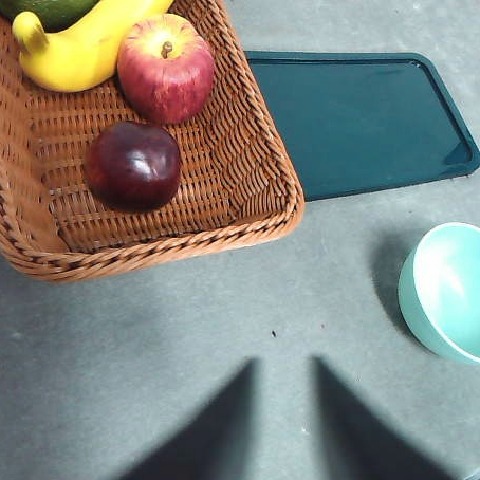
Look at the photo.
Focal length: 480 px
### In terms of distance to the camera, which is greater: the bowl or the plum?
bowl

### depth check: the tray vs the apple, which is farther
tray

### I want to know how far the basket at column 258, row 139 is from the apple at column 167, row 66. (Unit: mm)
81

